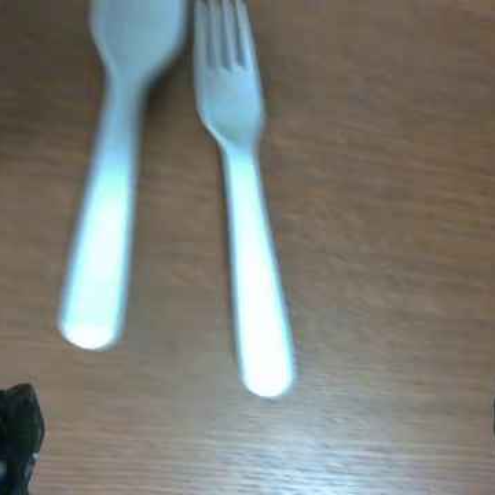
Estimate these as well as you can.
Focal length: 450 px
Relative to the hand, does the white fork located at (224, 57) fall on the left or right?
I'm going with left.

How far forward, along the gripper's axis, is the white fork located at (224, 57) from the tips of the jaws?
Approx. 12.8 cm.

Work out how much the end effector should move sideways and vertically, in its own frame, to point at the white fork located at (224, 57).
Go 1.4 cm left and 6.6 cm up.

